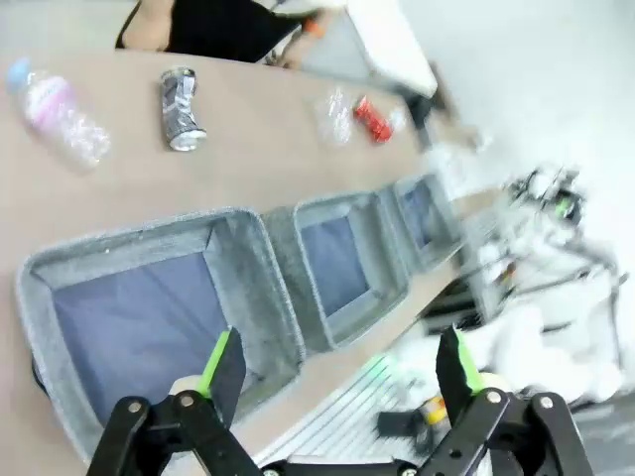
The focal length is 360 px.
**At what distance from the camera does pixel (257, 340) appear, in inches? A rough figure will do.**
Looks like 18 inches.

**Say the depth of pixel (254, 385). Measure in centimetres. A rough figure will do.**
Somewhere near 43 centimetres.

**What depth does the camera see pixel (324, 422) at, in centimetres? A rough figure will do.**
Roughly 73 centimetres.

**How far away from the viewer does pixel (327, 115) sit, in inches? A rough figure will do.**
Estimated at 27 inches.

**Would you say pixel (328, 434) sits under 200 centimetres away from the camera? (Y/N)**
Y.

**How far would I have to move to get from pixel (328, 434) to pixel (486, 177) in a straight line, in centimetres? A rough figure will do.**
They're about 256 centimetres apart.

